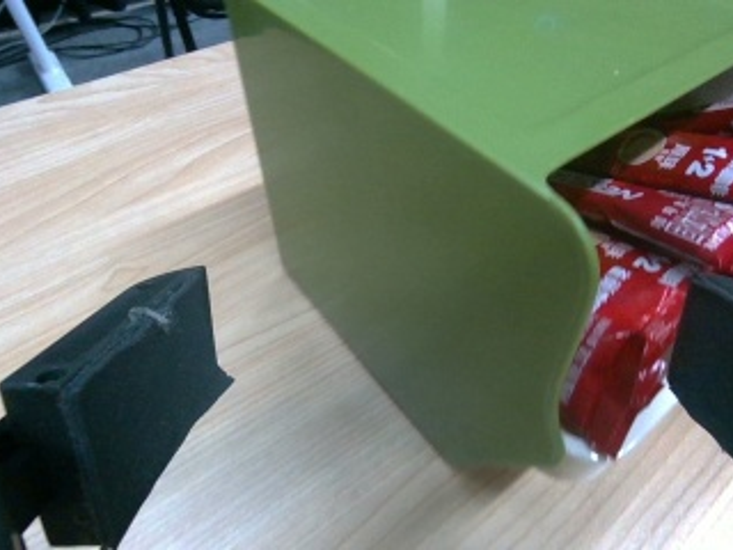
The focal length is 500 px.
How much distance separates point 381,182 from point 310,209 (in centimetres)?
5.5

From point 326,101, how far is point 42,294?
180 millimetres

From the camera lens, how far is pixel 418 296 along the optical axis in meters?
0.133

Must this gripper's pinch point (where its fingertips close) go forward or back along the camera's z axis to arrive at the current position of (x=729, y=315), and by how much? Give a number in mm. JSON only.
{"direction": "back", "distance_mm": 45}

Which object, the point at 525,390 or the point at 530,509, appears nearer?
the point at 525,390

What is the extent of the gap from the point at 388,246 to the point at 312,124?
0.133 feet

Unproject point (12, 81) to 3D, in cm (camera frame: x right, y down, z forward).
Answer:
(-108.5, -59.5, 158.6)

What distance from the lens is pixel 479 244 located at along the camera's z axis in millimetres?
99

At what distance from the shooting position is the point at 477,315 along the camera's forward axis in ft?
0.368

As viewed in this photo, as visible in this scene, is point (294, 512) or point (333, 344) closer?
point (294, 512)

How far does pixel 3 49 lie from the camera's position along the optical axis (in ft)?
5.327

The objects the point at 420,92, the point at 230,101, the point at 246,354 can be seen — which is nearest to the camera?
the point at 420,92

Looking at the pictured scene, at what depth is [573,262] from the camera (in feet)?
0.263

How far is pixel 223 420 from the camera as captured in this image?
193mm

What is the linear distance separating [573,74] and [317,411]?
14.5cm

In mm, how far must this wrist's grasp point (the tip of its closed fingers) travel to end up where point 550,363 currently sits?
27

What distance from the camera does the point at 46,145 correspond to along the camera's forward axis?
30.3 cm

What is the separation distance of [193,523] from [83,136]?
9.59 inches

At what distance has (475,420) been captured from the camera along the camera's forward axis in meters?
0.139

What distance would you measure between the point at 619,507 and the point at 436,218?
0.132 meters

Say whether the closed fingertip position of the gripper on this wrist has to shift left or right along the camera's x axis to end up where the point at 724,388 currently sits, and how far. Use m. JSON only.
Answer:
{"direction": "right", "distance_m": 0.037}

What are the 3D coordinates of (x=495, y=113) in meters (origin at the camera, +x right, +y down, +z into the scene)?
(0.027, -0.033, 0.100)

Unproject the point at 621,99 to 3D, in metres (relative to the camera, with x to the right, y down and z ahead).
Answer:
(0.052, -0.036, 0.098)

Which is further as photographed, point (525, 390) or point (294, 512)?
point (294, 512)

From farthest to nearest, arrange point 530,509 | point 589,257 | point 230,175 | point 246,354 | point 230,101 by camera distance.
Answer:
1. point 230,101
2. point 230,175
3. point 246,354
4. point 530,509
5. point 589,257

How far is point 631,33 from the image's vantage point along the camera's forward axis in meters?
0.125

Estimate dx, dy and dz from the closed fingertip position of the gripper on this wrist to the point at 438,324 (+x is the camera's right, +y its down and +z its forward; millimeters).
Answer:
(3, 5, 17)
